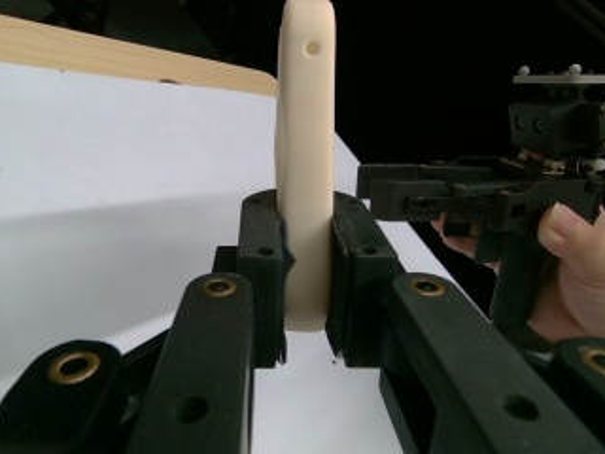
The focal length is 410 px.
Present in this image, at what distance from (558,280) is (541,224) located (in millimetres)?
58

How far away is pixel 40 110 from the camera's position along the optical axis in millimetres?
297

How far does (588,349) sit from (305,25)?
0.09 metres

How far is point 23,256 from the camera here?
0.739 ft

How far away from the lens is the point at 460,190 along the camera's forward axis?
0.780 ft

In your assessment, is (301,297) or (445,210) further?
(445,210)

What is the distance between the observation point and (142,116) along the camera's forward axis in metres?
0.37

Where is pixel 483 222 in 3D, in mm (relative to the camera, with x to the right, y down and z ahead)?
(109, -3, 256)

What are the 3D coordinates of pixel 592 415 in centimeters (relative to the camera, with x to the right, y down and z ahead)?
(4.0, 2.6, 5.9)

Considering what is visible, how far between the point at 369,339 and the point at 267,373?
0.711 feet

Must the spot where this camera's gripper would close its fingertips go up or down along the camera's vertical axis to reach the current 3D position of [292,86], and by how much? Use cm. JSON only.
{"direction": "up", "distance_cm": 3.7}

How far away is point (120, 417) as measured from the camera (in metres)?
0.06

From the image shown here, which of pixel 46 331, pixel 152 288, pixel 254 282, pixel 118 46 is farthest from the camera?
pixel 118 46

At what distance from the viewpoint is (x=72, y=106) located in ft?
1.05

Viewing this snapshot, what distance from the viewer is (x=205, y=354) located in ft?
0.19

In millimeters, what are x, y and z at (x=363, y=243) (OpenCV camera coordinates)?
(13, 3, 90)

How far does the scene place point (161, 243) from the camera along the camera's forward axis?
0.971 feet

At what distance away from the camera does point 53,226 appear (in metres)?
0.25

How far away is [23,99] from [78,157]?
6.3 centimetres

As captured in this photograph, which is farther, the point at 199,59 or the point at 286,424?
the point at 199,59

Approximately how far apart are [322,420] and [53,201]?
0.24 m

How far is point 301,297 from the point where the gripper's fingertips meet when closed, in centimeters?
2.0

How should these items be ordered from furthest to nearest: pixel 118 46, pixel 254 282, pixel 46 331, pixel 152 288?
1. pixel 118 46
2. pixel 152 288
3. pixel 46 331
4. pixel 254 282

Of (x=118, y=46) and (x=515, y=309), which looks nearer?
(x=515, y=309)

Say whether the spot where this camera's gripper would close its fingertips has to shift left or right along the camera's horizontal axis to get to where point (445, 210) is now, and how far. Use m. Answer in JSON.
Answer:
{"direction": "right", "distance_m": 0.080}

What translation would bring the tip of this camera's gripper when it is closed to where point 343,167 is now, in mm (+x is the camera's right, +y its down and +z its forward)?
(53, -84, 461)

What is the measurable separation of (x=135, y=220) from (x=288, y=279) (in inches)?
8.96
